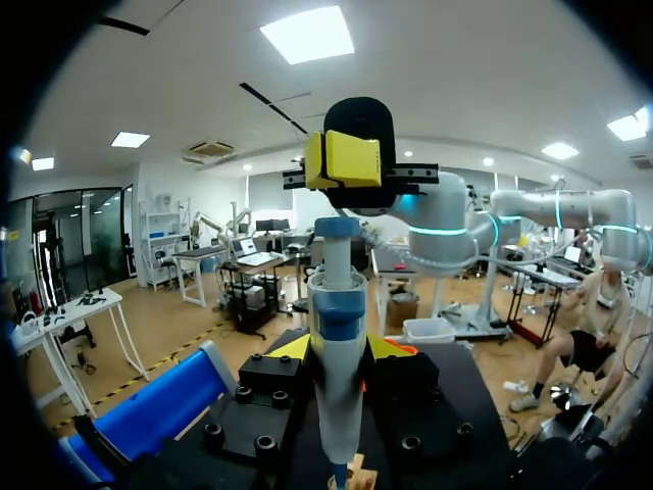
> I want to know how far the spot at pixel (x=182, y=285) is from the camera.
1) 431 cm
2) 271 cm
2)
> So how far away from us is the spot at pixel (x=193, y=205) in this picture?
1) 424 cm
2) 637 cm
1)
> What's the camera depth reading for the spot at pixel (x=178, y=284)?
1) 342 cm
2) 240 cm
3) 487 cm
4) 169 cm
1)
